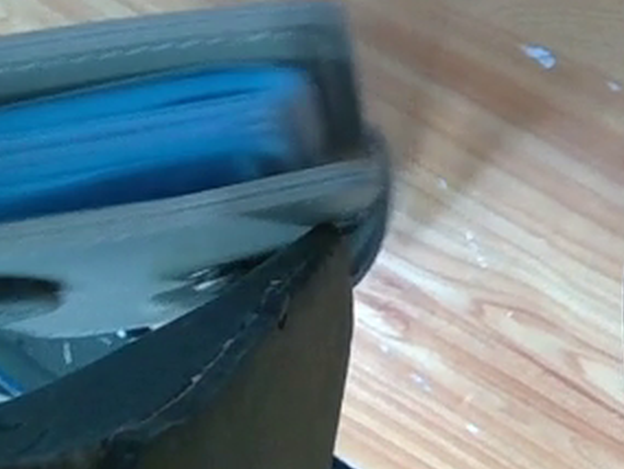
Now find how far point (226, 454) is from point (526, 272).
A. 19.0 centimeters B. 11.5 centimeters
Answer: B. 11.5 centimeters
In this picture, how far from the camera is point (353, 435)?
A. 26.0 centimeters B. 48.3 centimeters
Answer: A. 26.0 centimeters
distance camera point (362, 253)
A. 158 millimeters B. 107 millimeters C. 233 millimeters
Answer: A. 158 millimeters
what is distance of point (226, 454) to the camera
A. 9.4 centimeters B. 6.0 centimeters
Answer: A. 9.4 centimeters
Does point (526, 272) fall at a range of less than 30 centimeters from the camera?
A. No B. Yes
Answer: B. Yes
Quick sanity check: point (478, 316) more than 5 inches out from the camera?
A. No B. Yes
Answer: B. Yes
